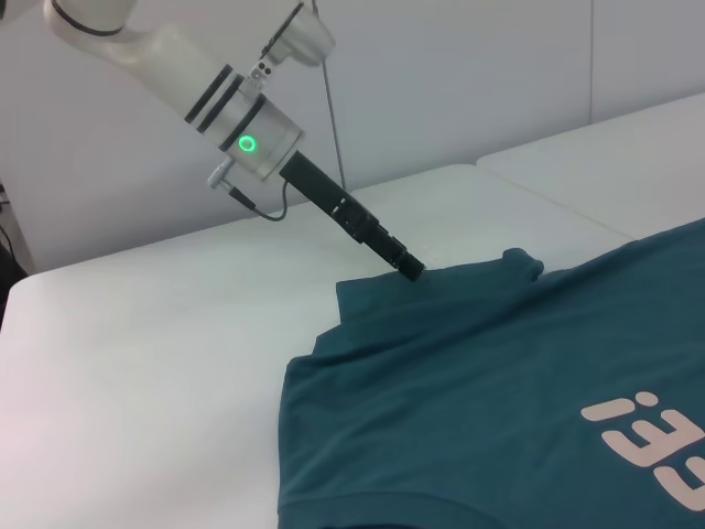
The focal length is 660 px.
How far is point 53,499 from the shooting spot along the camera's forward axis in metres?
0.441

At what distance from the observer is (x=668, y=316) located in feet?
1.702

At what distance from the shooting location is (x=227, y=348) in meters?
0.580

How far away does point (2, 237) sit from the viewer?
1.735 meters

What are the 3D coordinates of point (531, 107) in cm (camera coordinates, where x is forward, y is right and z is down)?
(96.3, 24.7, -22.8)

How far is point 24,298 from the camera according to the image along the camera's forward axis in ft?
2.424

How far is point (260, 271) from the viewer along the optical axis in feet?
2.332

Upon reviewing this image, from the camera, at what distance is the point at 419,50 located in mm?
873

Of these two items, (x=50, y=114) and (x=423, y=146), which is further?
(x=423, y=146)

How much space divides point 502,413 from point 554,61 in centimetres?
65.5

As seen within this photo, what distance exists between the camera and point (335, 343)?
546mm

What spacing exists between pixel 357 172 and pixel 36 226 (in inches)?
16.12

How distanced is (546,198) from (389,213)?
0.183 metres

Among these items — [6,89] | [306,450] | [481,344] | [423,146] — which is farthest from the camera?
[423,146]

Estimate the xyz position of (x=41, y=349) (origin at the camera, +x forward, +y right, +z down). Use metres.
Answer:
(0.625, -0.295, 0.078)

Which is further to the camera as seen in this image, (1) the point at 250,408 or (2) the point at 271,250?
(2) the point at 271,250

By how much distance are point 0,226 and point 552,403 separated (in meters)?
1.637

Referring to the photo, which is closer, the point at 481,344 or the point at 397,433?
the point at 397,433

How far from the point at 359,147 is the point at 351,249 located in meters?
0.227

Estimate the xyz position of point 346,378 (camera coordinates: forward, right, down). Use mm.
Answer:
(504, -10, 85)

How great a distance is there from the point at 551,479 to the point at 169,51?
1.320 feet

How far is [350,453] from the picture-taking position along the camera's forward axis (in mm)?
432

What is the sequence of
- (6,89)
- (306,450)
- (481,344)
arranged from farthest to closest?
(6,89) > (481,344) > (306,450)
